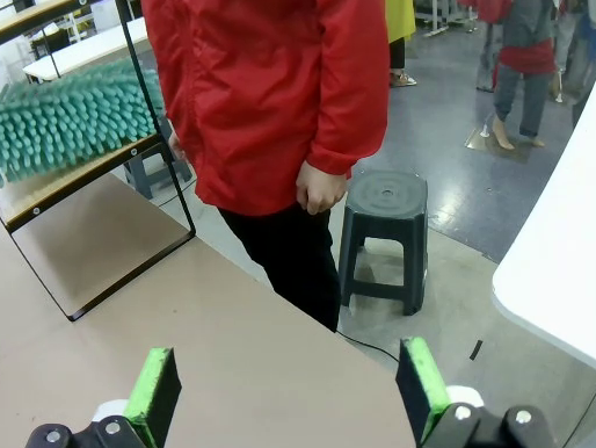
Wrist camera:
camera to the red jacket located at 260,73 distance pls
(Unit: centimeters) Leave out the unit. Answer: 57.2
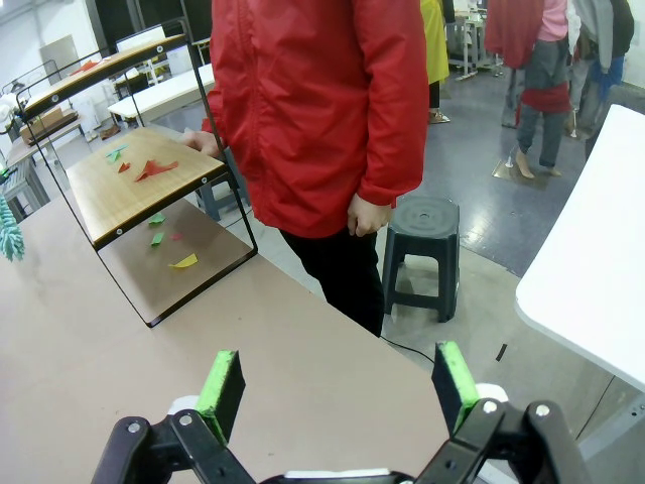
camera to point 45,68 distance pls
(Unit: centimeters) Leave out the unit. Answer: 359.7
